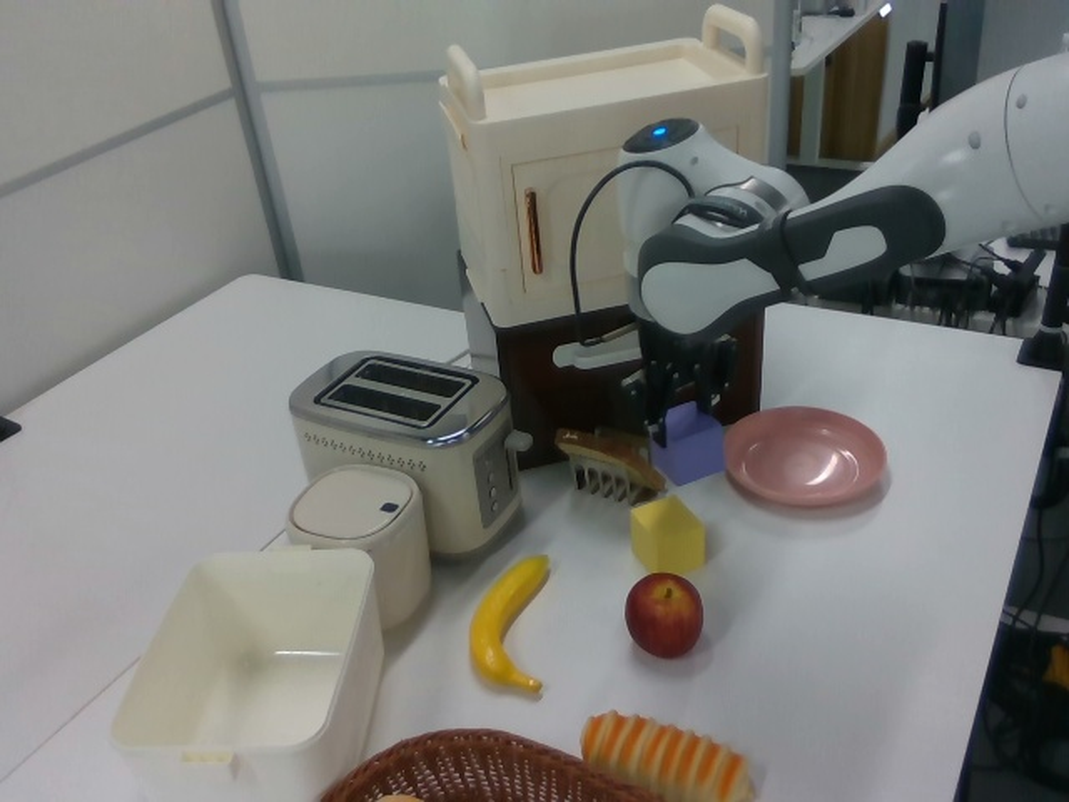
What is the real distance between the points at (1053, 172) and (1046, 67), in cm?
7.0
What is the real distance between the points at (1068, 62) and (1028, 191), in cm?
8.1
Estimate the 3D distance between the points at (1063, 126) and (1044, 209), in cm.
5.9
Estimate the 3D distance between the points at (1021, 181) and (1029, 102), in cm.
4.9
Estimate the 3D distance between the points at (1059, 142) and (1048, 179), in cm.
2.5
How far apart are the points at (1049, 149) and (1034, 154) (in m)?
0.009
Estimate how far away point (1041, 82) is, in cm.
64.6
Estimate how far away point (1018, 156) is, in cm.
65.3
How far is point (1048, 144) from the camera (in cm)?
63.8
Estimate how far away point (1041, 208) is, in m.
0.667
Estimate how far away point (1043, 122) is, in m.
0.638
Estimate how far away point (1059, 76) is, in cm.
63.8
